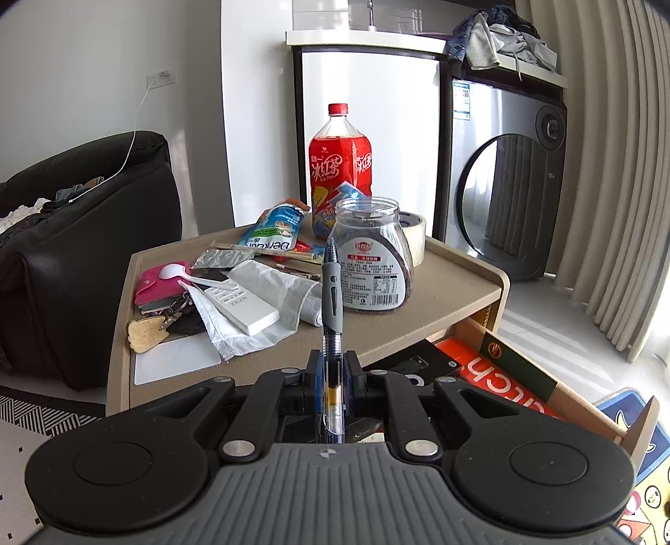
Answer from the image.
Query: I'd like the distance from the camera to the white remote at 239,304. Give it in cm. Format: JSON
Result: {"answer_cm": 30.9}
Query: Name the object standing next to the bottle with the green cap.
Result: The bottle's cap is red, not green.
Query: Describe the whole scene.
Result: A gripper holds a pen upright in front of a beige table cluttered with a bottle, a glass jar, a roll of tape, wrappers and other small items. An open drawer below the tabletop holds some red and black items. Behind it are a black sofa on the left, and a washing machine and pale curtains on the right.
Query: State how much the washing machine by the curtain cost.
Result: I can't tell the washing machine's price from the photo.
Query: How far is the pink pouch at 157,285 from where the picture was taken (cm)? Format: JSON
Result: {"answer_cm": 34.5}
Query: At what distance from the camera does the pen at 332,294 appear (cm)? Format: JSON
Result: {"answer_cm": 13.4}
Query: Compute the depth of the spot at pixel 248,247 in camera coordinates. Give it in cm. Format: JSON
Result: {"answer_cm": 46.2}
